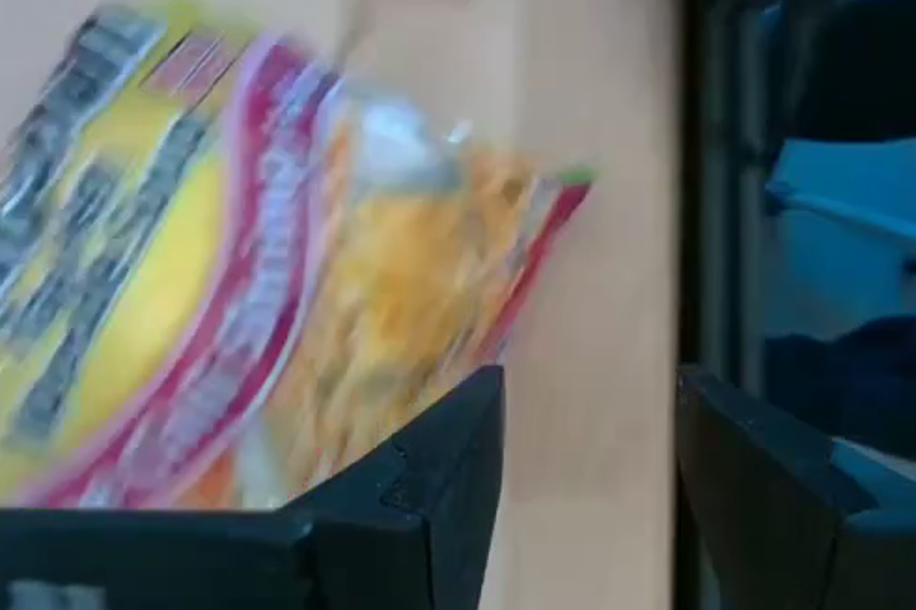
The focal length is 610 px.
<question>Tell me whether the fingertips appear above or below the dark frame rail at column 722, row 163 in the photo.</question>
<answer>In the photo, the fingertips are below the dark frame rail at column 722, row 163.</answer>
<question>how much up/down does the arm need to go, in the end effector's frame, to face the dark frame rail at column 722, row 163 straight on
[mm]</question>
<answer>Around 27 mm up, I think.</answer>
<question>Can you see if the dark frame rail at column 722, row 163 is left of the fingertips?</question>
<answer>no</answer>
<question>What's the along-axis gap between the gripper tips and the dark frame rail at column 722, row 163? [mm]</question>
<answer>87 mm ahead.</answer>
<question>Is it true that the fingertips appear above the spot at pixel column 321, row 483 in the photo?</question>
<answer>Yes.</answer>
